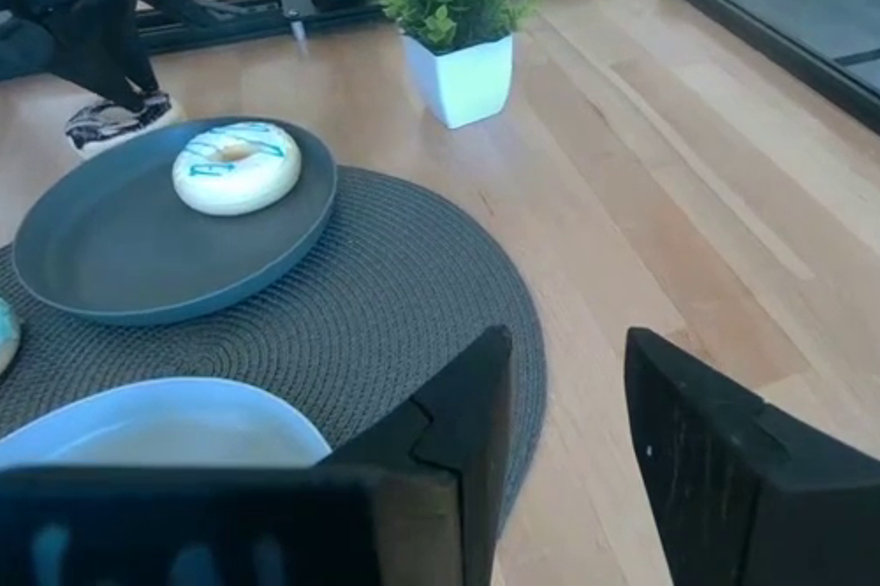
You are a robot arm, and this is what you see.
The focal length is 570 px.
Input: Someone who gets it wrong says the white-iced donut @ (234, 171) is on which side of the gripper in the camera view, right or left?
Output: right
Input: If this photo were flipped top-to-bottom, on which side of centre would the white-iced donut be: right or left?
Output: left
